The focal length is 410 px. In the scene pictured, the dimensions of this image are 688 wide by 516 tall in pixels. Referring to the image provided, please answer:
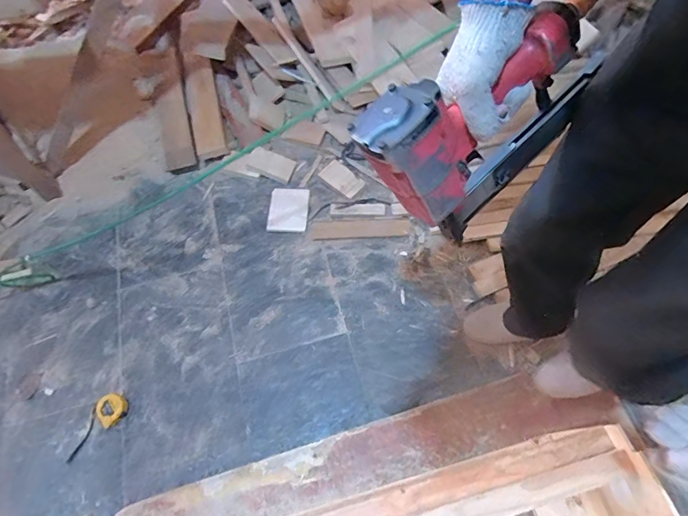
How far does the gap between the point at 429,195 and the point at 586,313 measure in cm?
24.6

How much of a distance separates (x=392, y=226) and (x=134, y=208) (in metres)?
0.807

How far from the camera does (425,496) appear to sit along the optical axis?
0.632 meters

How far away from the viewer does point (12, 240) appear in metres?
1.217

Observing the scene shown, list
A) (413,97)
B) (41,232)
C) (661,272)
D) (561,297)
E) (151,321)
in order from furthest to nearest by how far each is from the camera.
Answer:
(41,232)
(151,321)
(561,297)
(661,272)
(413,97)

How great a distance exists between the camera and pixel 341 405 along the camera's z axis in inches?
39.05

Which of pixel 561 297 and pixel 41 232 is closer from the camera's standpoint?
pixel 561 297

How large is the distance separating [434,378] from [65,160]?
4.090 ft

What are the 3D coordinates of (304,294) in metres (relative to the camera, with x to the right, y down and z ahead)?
(-0.109, 0.100, 1.131)

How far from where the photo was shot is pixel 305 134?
1.366 metres

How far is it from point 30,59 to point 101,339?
971 millimetres

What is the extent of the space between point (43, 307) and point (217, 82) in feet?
2.893

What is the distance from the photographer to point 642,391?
53.8 centimetres

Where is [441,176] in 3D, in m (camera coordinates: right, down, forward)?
(0.102, -0.085, 0.427)

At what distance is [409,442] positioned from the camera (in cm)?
92.8

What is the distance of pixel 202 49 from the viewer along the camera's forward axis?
1.250 meters

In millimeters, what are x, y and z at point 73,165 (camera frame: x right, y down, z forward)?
(-844, -288, 1265)

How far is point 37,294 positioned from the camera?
3.736ft

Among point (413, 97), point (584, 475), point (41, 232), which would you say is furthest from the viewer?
point (41, 232)

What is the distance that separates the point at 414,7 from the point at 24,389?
1714 mm

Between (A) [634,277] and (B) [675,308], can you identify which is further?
(A) [634,277]

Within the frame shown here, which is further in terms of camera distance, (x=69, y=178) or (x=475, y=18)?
(x=69, y=178)

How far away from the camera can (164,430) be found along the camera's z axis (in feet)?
3.202
